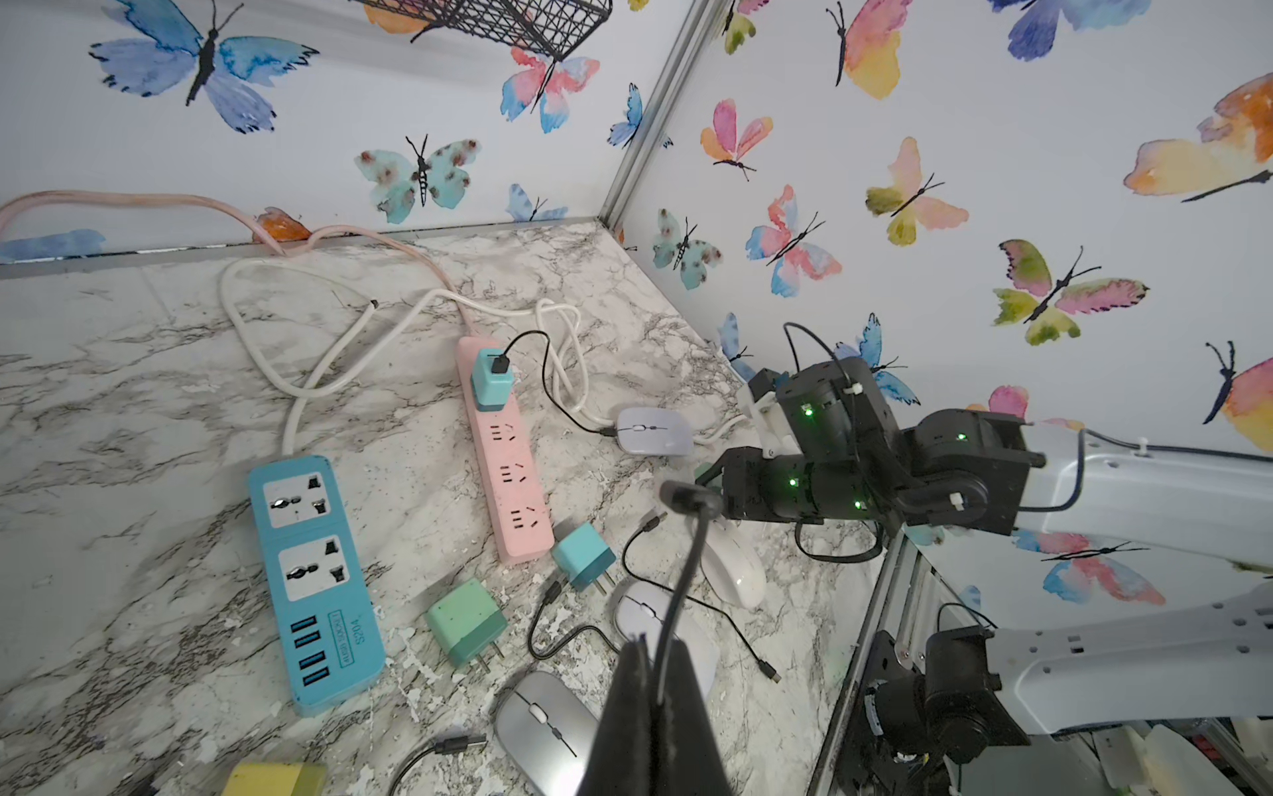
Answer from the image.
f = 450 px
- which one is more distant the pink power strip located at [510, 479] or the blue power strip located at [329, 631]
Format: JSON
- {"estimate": "pink power strip"}
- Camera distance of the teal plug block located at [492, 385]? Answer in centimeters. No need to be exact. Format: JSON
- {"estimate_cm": 41}
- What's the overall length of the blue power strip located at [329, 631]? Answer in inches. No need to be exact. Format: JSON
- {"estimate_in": 6}
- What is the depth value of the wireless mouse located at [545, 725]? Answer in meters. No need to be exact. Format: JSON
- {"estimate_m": 0.32}
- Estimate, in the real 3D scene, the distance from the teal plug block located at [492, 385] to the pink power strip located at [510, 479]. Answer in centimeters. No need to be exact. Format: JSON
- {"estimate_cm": 8}
